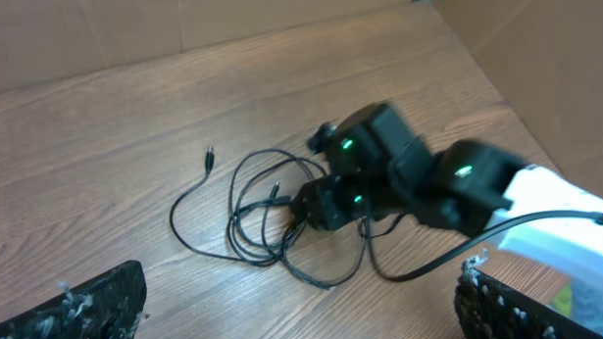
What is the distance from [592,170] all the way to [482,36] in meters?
0.435

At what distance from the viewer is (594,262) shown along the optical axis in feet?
0.767

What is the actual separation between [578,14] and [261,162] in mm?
747

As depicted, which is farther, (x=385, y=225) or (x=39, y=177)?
(x=385, y=225)

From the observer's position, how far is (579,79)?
71.0 centimetres

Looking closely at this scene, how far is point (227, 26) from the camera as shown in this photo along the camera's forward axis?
660 mm

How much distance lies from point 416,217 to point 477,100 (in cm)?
66.8

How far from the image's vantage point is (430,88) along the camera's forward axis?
807mm

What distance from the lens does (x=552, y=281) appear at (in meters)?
0.683

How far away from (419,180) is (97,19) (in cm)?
54.6

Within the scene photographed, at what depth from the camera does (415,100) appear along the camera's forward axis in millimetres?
776

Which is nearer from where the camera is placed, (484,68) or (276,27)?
(276,27)

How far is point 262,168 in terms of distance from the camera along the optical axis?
0.605m

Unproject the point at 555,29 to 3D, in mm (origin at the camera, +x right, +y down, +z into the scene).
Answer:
(583, -321, 716)

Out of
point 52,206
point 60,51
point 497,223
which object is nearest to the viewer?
point 497,223

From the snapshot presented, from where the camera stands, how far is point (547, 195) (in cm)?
25.3

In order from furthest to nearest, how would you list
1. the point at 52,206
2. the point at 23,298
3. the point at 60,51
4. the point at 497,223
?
1. the point at 60,51
2. the point at 52,206
3. the point at 23,298
4. the point at 497,223

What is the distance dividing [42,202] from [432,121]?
2.570ft

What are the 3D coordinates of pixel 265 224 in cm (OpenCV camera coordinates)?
(-6.4, 9.8, 56.6)

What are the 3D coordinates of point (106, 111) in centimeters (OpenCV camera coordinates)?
(-34.9, -10.4, 56.9)

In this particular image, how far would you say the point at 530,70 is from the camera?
78.9 centimetres

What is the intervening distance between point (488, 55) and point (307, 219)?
0.761m

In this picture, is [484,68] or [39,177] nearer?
[39,177]
